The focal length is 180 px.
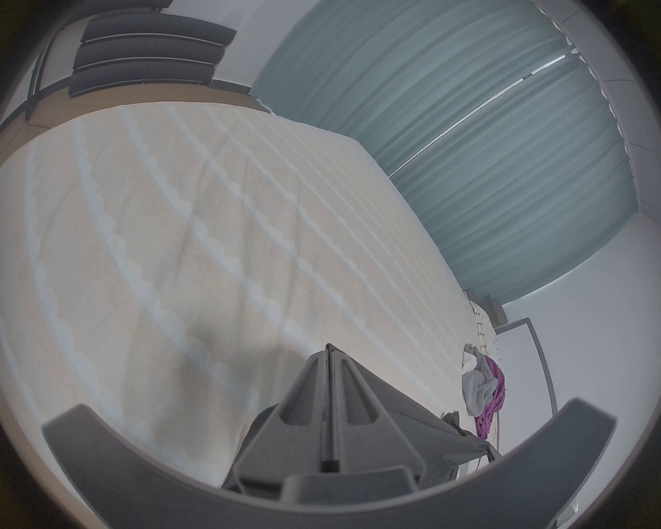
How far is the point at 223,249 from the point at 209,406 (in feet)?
0.464

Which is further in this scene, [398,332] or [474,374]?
[474,374]

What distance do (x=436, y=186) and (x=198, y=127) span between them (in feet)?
5.015

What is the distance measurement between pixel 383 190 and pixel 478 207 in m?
1.058

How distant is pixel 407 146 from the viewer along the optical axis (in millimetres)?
1179

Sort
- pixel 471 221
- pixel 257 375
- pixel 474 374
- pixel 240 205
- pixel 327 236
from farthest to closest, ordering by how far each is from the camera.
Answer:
pixel 471 221 > pixel 474 374 > pixel 327 236 > pixel 240 205 > pixel 257 375

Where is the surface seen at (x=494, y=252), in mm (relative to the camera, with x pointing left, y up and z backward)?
(-1489, 103, -1256)

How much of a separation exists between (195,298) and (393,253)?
437 millimetres

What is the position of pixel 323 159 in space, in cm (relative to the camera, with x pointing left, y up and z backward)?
(1.9, 28.9, -45.2)

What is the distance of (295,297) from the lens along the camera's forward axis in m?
0.199

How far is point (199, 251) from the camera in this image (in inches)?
5.73

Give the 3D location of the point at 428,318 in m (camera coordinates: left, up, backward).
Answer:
(-0.270, -0.147, -0.441)

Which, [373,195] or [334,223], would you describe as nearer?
[334,223]

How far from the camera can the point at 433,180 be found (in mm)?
1214

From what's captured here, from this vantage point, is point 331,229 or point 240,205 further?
point 331,229

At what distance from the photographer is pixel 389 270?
0.393 m

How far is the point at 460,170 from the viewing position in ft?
3.580

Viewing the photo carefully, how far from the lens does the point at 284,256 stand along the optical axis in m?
0.216

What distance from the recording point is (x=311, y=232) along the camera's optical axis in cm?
27.1

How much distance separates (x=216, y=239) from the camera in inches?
6.40

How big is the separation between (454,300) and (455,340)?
0.316 metres

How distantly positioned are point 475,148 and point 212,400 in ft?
5.781

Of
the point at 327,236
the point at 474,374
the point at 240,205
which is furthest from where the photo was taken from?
the point at 474,374
